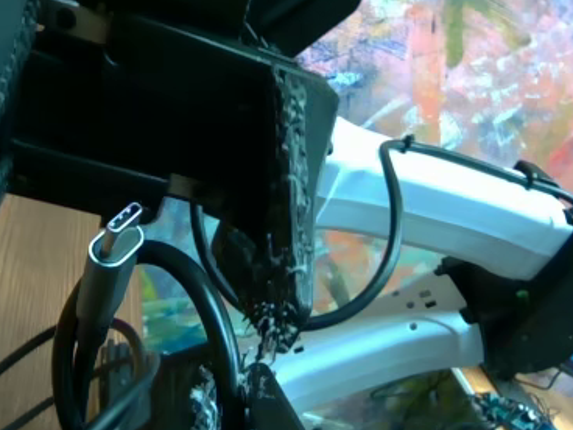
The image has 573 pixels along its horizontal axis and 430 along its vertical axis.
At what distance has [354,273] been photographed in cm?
124.0

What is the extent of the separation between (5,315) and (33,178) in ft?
1.37

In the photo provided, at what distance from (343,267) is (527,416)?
0.59 m

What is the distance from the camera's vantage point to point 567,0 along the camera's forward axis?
95.1cm

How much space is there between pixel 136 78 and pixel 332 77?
803mm

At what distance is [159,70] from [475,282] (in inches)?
12.25

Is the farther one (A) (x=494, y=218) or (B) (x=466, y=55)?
(B) (x=466, y=55)

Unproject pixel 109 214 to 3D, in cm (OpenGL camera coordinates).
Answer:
(-6.1, 0.0, -17.0)

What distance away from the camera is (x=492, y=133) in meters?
1.10

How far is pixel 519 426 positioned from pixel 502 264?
1.12m

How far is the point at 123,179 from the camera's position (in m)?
0.17

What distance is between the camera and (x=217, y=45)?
149 millimetres

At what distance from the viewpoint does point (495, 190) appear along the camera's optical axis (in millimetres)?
317

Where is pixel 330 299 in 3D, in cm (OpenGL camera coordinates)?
(10.6, -21.1, -128.2)

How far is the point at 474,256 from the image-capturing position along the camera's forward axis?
1.105 feet

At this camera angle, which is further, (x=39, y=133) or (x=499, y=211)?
(x=499, y=211)

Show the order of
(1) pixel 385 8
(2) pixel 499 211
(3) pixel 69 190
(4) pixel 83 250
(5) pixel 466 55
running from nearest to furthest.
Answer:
(3) pixel 69 190 < (2) pixel 499 211 < (4) pixel 83 250 < (1) pixel 385 8 < (5) pixel 466 55

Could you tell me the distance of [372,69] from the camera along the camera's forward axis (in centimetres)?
93.1

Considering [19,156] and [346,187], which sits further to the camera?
[346,187]

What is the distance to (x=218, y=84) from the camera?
156 millimetres

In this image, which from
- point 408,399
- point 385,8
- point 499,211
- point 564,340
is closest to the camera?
point 499,211

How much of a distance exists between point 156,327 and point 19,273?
665 millimetres

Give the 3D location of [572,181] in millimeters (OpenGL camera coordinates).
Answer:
(673, 80, -1260)
